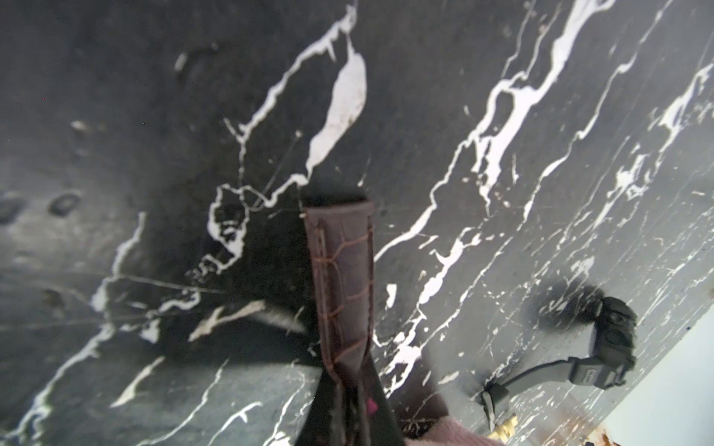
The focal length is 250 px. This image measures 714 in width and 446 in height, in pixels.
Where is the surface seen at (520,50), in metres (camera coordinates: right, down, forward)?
(0.048, -0.045, 0.072)

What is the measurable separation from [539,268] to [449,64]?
11.8 cm

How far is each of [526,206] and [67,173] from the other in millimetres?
135

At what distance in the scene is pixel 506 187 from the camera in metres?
0.094

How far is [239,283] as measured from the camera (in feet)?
0.210

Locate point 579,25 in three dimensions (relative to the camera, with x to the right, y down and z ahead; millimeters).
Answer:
(70, -56, 77)

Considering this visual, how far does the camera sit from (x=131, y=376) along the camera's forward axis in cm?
6.2

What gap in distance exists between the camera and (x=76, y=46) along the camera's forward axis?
37 millimetres

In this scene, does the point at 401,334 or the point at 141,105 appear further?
the point at 401,334

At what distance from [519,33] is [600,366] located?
0.236 metres

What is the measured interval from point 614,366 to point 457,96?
24.5cm

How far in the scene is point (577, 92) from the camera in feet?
0.291

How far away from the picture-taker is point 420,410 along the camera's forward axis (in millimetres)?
145

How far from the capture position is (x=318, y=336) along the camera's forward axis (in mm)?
84

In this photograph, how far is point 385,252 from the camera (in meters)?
0.081

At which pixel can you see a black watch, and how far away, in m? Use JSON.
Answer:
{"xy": [614, 343], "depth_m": 0.190}

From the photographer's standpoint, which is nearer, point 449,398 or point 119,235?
point 119,235

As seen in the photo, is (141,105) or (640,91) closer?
(141,105)
